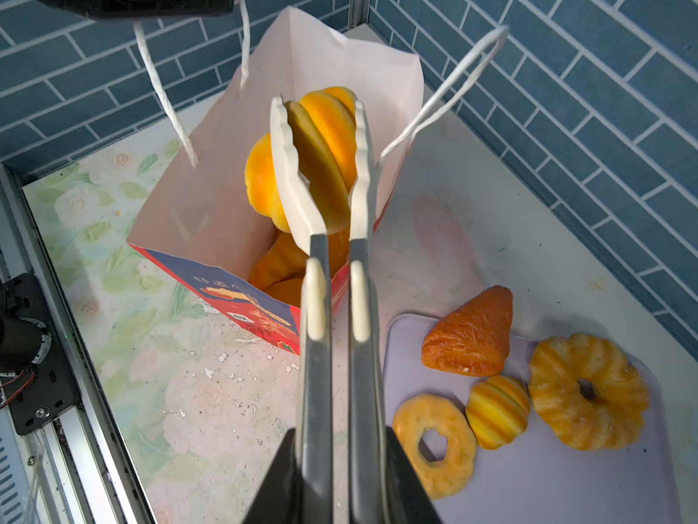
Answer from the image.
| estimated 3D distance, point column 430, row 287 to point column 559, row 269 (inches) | 8 |
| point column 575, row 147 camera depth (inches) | 19 |
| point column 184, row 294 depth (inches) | 17 |
